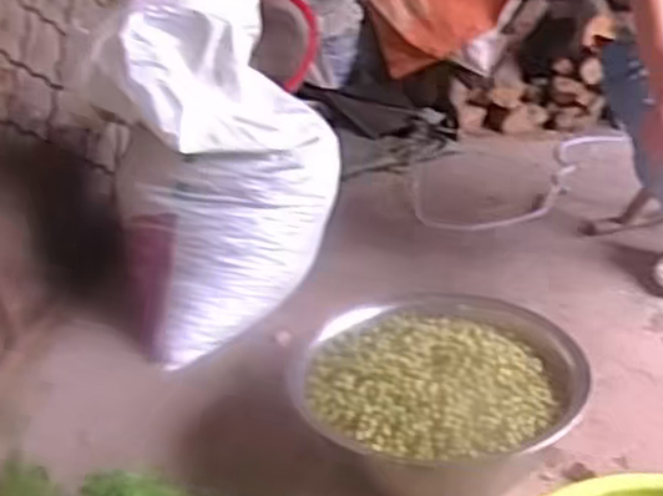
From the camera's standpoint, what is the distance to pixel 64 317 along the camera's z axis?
1680mm

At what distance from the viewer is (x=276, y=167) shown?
5.097ft

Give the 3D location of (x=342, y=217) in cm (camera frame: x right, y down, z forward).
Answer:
(2.4, -6.8, 201.2)

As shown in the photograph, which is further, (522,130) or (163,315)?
(522,130)

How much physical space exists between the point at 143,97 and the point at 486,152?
44.94 inches

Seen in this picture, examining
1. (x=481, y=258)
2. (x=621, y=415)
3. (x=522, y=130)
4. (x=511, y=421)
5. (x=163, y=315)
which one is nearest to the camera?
(x=511, y=421)

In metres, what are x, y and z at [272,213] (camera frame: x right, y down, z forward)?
(-0.104, -0.060, 1.597)

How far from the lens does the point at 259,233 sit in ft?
5.251

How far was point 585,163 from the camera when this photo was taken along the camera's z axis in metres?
2.269

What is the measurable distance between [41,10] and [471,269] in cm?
100.7

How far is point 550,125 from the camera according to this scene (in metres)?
2.440

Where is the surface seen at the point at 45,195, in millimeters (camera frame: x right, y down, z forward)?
(-545, -99, 1747)

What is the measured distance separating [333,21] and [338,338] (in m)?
1.287

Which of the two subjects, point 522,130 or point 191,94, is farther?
point 522,130

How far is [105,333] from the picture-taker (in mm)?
1669

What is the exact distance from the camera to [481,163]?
7.561 ft

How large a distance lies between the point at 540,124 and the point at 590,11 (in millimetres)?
333

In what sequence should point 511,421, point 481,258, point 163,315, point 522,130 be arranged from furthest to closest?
point 522,130 > point 481,258 > point 163,315 > point 511,421

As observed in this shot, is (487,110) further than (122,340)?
Yes

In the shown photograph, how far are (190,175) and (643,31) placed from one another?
32.35 inches

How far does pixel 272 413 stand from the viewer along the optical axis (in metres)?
1.472

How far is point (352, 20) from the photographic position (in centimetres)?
249.8

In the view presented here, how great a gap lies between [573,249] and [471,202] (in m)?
0.301
